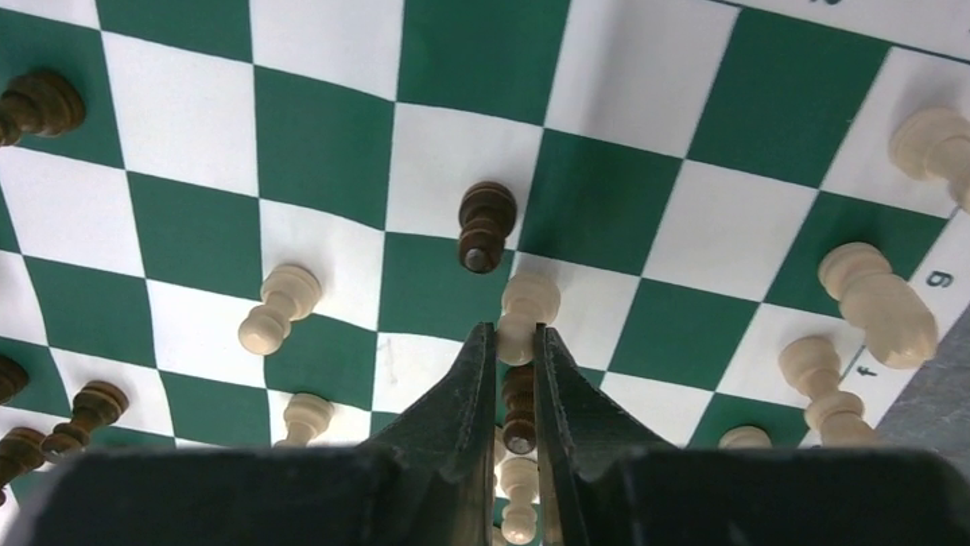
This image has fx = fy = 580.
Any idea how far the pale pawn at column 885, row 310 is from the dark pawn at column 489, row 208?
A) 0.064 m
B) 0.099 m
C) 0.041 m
B) 0.099 m
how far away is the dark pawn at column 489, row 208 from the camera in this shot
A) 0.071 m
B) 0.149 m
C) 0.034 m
B) 0.149 m
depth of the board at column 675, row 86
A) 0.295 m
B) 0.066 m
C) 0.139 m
C) 0.139 m
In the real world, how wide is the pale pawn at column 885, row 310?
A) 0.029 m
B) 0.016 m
B) 0.016 m
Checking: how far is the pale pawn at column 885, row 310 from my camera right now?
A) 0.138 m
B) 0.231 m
A) 0.138 m
